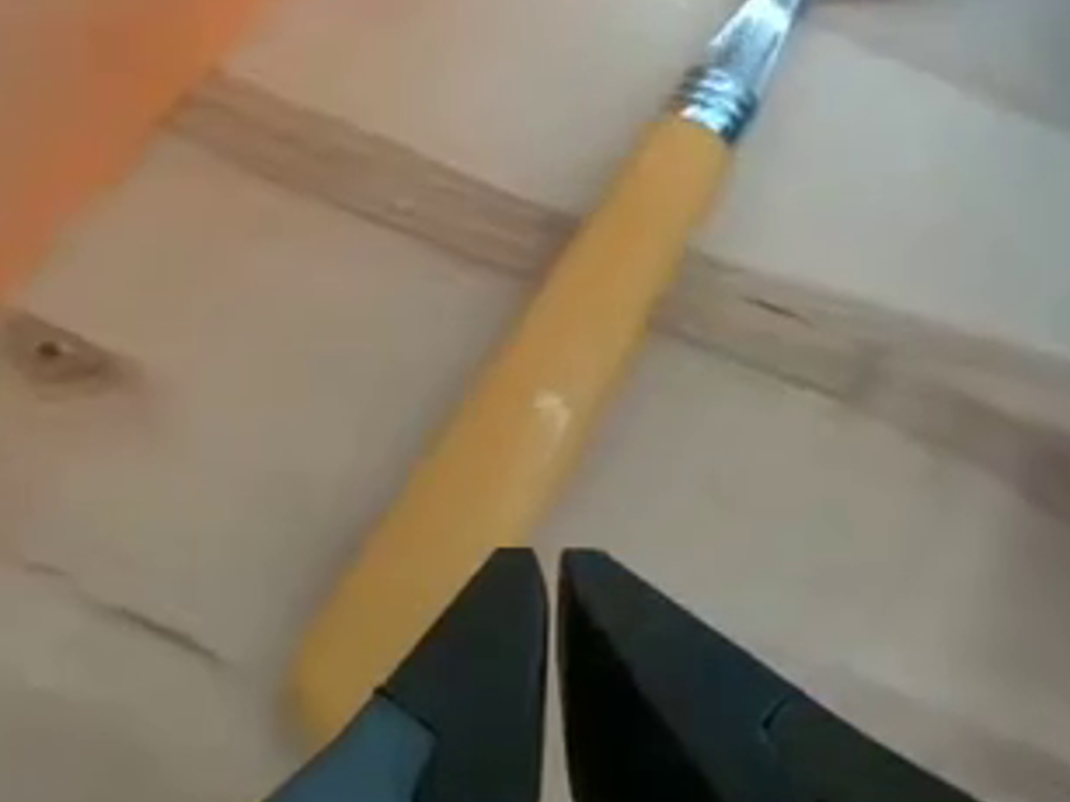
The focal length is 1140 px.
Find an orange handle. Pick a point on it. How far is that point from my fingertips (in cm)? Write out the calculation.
Where the fingertips would meet: at (574, 607), depth ~ 10.9 cm
Orange handle: at (475, 503), depth ~ 15.1 cm
Ahead = object depth - fingertip depth = 15.1 - 10.9 = 4.2 cm
Right of the fingertips ~ -0.9 cm
Down from the fingertips ~ -0.7 cm
Straight-line distance = sqrt(ahead**2 + right**2 + down**2) = sqrt(4.2**2 + (-0.9)**2 + (-0.7)**2) = 4.4 cm
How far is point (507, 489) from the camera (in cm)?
15.1
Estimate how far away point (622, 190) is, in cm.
16.4
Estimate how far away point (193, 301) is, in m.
0.17
